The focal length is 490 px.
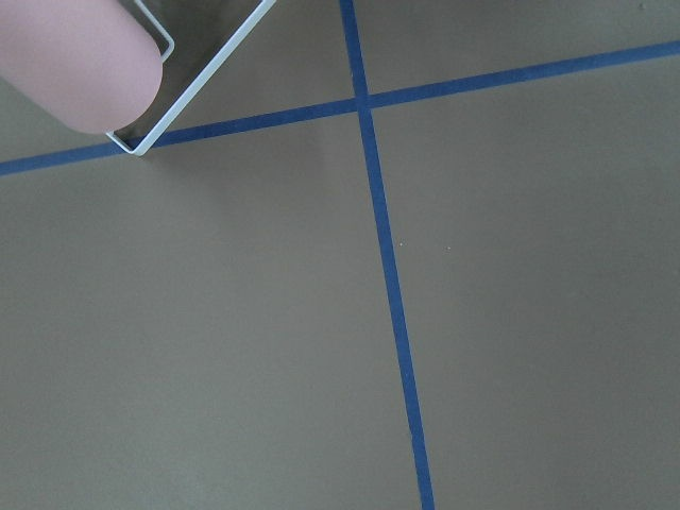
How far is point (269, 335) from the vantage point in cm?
37.7

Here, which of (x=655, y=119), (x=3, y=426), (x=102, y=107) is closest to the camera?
(x=102, y=107)

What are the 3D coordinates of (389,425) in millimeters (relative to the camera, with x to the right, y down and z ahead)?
(37, 128, 378)

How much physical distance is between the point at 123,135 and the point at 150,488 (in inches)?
10.80

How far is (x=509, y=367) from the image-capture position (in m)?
0.371

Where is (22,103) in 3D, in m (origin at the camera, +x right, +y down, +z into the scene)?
(-0.240, -0.117, 0.372)

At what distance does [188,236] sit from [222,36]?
0.488 ft

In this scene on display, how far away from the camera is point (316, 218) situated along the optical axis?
14.53 inches

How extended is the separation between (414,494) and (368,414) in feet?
0.236

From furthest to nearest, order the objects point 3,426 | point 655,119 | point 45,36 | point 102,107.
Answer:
point 3,426 → point 655,119 → point 102,107 → point 45,36

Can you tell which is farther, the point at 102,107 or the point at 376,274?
the point at 376,274

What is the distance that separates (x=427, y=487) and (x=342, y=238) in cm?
20.2

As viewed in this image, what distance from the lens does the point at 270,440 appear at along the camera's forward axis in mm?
383

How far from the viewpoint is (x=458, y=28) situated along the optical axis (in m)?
0.355

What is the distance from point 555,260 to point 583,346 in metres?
0.068

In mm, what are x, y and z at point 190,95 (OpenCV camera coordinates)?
(-110, -120, 363)

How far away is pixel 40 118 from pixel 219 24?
0.153 m

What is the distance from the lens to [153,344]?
0.381m

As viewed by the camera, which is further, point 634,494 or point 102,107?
point 634,494

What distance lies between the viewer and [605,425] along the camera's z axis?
37.2 cm

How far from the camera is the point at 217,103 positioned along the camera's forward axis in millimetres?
366

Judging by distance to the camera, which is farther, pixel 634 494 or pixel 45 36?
pixel 634 494

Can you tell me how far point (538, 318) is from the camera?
368 mm
